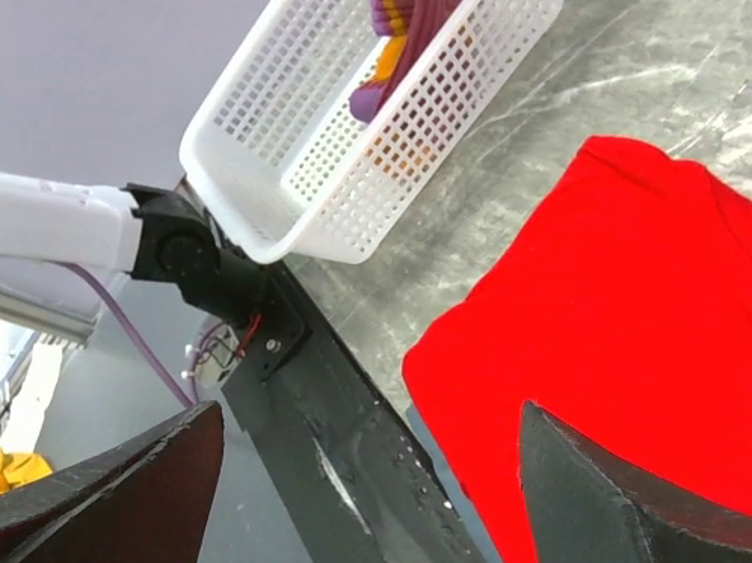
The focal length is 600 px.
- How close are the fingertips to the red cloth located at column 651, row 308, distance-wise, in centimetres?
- Around 22.3 cm
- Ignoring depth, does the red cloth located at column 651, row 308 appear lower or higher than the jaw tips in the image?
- Higher
